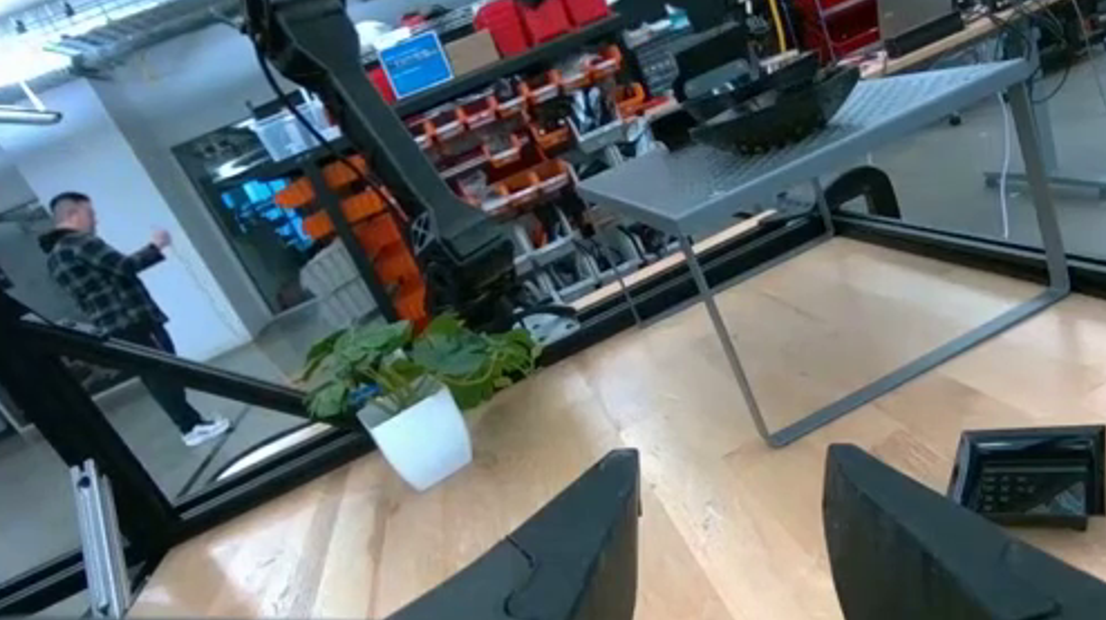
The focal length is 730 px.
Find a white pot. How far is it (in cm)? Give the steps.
Position in the image: (424, 444)
Opposite edges: (388, 458), (462, 421)
Apparent size = √((462 - 388)² + (458 - 421)²) = 83 px
Real size ≈ 6.2 cm
Depth = focal length × real size / apparent size = 730 × 6.2 / 83 = 54.5 cm
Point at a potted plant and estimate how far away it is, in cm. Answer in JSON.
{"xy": [390, 377], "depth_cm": 55.5}
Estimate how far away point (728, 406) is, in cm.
51.7
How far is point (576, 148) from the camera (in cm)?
227.3
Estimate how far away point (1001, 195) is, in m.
2.956
